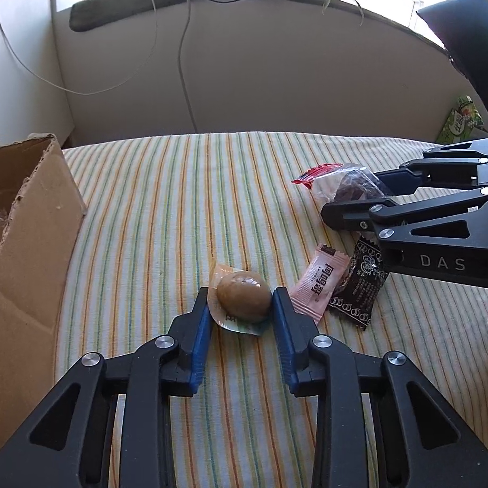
<question>Working left-to-right across the frame, which of the pink sachet at pixel 321,282 and the packaged brown egg at pixel 244,296 gets handled last, the pink sachet at pixel 321,282 or the packaged brown egg at pixel 244,296?</question>
<answer>the pink sachet</answer>
<question>In pixel coordinates, is x of the black sachet at pixel 359,290 minus x of the packaged brown egg at pixel 244,296 positive or negative?</question>
<answer>positive</answer>
<question>Gust hitting the black sachet at pixel 359,290 on its outward-facing side: would it move left or right in the photo?</question>
<answer>left</answer>
